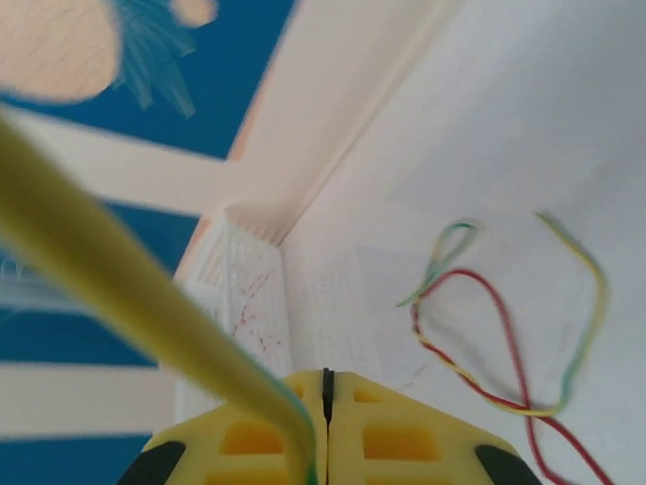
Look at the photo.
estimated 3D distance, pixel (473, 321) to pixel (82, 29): 17 in
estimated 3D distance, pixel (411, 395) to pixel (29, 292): 27 in
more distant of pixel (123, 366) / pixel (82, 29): pixel (123, 366)
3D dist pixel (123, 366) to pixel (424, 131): 26 in
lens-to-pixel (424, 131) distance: 17 in
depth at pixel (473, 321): 13 in
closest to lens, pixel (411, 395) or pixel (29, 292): pixel (411, 395)
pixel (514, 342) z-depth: 12 in
